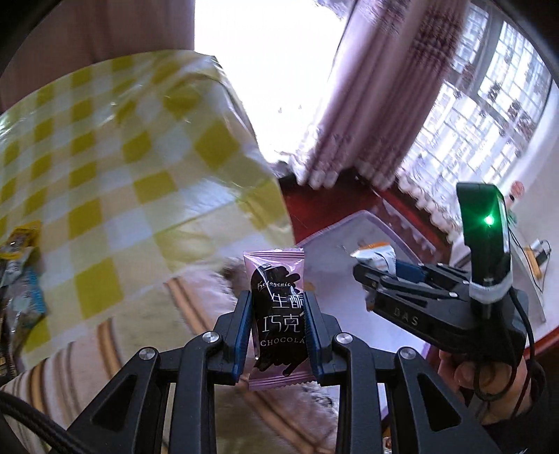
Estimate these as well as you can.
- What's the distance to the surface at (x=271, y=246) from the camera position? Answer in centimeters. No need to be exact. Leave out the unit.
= 23
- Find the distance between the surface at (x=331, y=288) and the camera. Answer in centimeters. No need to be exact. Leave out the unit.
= 35
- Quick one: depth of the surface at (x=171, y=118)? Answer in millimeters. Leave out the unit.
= 271
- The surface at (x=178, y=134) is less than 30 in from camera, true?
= Yes
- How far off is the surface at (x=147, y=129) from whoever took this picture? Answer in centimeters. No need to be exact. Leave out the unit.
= 27
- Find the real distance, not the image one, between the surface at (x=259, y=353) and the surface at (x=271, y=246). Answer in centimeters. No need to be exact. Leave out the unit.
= 14
